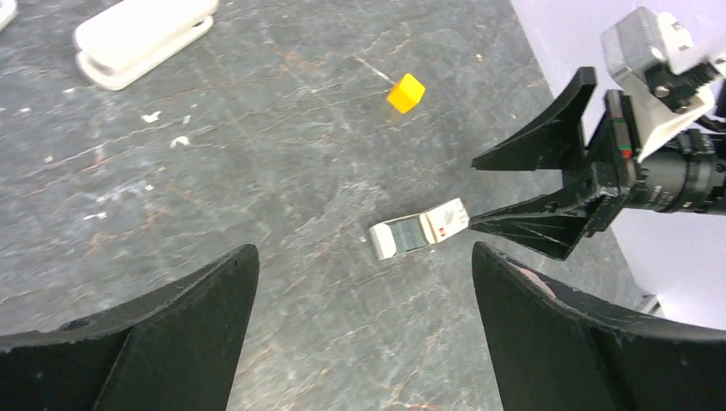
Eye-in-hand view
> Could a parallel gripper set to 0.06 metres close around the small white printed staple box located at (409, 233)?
Yep
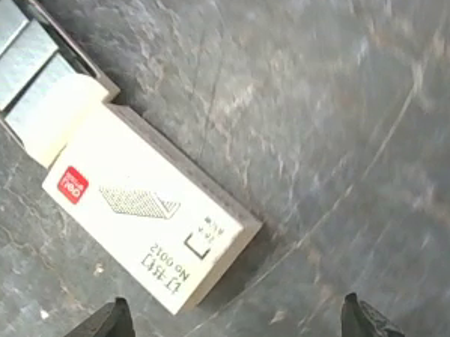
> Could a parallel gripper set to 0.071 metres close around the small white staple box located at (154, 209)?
Yep
